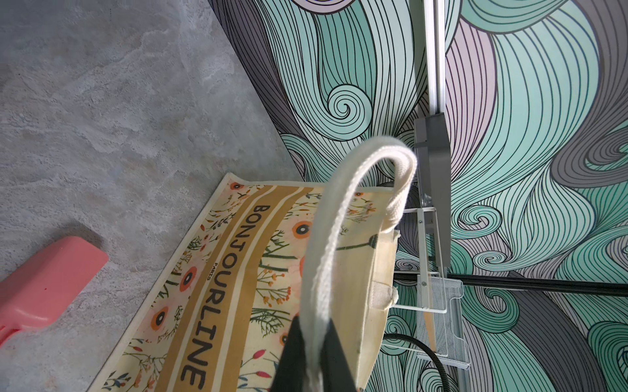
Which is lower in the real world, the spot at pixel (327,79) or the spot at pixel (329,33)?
the spot at pixel (327,79)

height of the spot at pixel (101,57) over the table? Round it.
0 cm

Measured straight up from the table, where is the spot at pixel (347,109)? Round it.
19 cm

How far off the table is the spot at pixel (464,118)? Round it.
43 cm

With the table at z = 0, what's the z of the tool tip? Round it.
30 cm

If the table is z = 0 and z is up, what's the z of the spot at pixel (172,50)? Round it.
0 cm

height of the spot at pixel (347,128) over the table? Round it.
17 cm

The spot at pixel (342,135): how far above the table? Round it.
15 cm

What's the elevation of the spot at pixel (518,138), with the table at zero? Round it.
54 cm

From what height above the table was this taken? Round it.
35 cm

